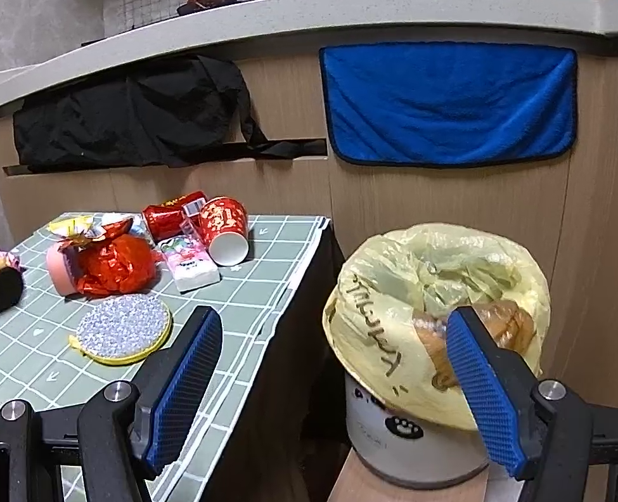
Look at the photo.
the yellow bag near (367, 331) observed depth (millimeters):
363
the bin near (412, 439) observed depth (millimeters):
396
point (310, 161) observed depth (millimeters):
563
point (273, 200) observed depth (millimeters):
608
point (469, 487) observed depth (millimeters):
437
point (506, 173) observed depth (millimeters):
492
